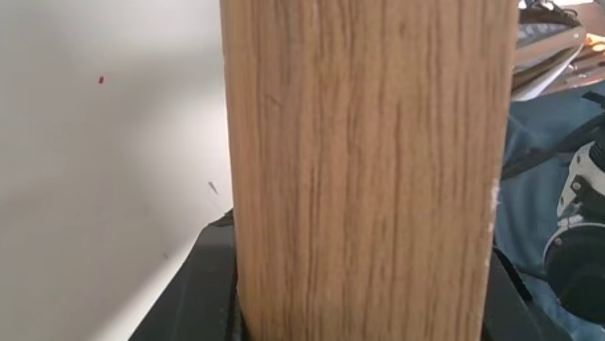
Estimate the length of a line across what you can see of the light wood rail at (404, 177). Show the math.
True size ~ 3.0 cm
Edge pixels: (232, 177), (498, 177)
Size in the image = 498 - 232 = 266 px
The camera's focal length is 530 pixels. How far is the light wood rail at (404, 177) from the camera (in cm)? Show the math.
Depth = focal length * true size / size in the image = 530 * 3.0 / 266 = 6.0 cm
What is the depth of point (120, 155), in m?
0.222
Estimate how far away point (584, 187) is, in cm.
32.0
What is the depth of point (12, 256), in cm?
16.7
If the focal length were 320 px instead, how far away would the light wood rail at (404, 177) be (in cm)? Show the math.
Depth = focal length * true size / size in the image = 320 * 3.0 / 266 = 3.6 cm
